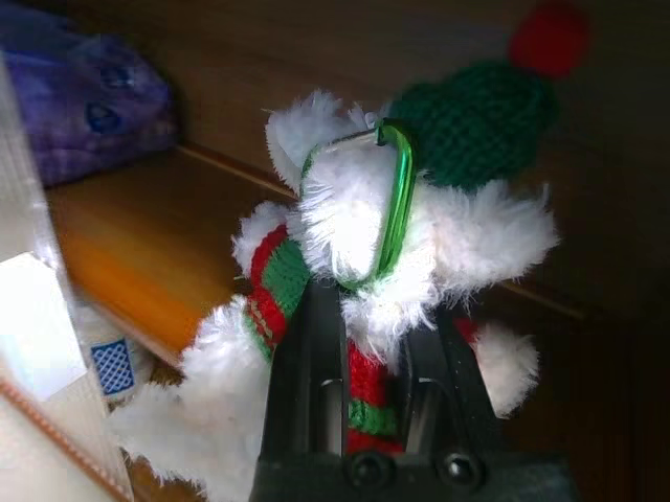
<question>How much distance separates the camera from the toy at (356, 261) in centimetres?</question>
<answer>approx. 8.8 cm</answer>
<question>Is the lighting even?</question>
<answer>No, bright and dark areas</answer>
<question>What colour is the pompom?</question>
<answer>Red</answer>
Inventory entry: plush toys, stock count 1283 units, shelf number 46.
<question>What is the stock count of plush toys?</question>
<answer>The stock count is 1283 units.</answer>
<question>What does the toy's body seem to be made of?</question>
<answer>Fluffy, furry fabric</answer>
